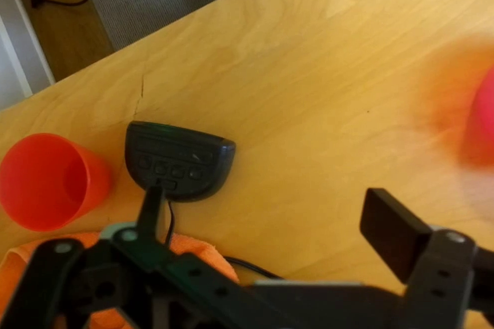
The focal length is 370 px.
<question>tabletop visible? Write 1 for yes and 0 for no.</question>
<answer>1</answer>
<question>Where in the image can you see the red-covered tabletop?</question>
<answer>not found</answer>
